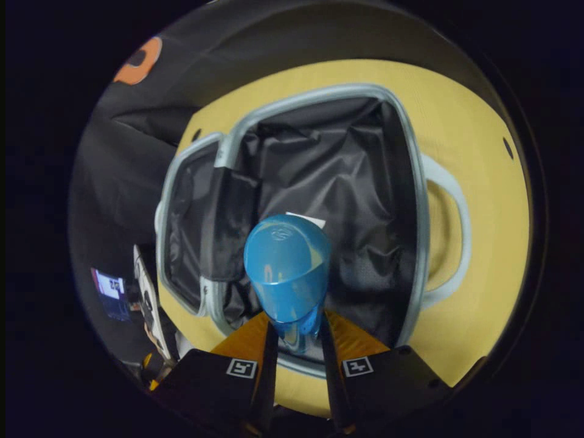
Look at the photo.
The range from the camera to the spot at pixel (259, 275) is 7.6 centimeters.
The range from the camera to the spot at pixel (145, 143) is 69.7 centimeters.
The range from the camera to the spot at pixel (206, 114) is 59.6 centimeters.
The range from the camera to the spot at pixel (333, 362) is 7.3 centimeters.
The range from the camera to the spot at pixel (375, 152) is 22.2 centimeters.
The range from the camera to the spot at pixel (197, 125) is 62.3 centimeters.
